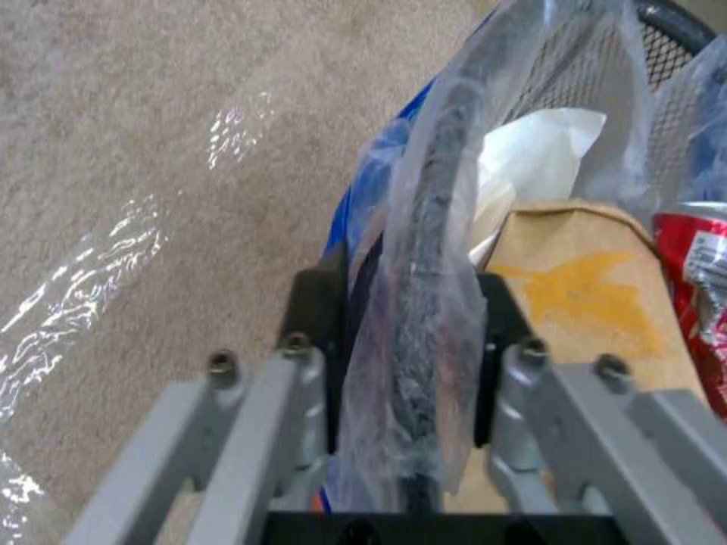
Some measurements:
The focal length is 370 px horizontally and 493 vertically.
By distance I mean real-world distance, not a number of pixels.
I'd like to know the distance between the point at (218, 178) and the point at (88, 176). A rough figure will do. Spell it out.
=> Ninety-seven millimetres
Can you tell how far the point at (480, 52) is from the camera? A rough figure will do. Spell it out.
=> One hundred eleven millimetres
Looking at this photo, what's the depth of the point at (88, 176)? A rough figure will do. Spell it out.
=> Two hundred ninety-two millimetres
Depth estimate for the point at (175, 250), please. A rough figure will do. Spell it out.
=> Three hundred four millimetres
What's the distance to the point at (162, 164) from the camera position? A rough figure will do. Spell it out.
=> Three hundred fourteen millimetres
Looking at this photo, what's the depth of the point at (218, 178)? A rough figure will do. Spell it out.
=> Three hundred twenty-nine millimetres
